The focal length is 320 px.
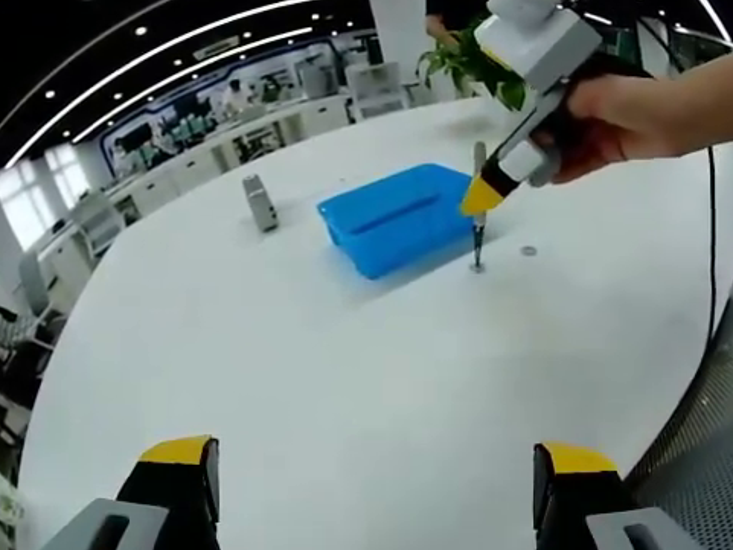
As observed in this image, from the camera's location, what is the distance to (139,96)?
3.956m

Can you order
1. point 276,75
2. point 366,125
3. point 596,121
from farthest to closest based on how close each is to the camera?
point 276,75
point 366,125
point 596,121

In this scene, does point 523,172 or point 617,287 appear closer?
point 523,172

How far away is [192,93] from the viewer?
4219mm

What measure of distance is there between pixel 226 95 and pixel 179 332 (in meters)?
5.583

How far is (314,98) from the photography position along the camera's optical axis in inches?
119.11

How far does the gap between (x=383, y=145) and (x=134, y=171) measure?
17.841 ft

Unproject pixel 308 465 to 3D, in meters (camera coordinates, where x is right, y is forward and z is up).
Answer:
(-0.040, 0.184, -0.125)

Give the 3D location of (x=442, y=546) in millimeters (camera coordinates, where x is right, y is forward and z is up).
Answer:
(40, 125, -147)

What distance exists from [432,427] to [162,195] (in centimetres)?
279.1

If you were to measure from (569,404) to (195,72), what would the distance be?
615.7 centimetres

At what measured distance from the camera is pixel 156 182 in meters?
2.169

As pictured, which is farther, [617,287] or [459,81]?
[459,81]

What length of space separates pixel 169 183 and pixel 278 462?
8.892 ft

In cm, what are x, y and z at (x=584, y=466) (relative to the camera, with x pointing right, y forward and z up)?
(6.8, 7.0, -6.0)

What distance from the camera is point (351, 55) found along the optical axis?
4.745 m

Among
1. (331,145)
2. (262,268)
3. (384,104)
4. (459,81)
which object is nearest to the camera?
(262,268)

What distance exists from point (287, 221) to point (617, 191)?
51.8 centimetres

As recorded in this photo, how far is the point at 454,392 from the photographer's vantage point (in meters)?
0.204

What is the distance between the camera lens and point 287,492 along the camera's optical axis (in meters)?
0.169

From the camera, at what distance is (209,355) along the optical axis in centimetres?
29.1

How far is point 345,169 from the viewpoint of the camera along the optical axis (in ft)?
2.097

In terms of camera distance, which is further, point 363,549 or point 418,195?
point 418,195
